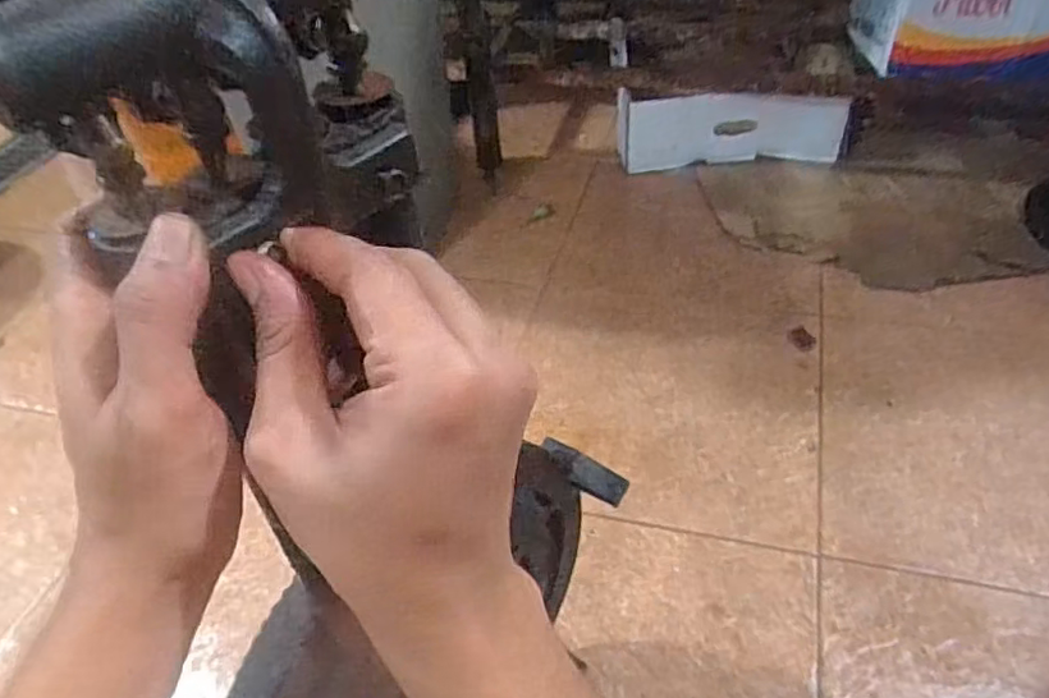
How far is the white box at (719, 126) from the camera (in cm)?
130.5
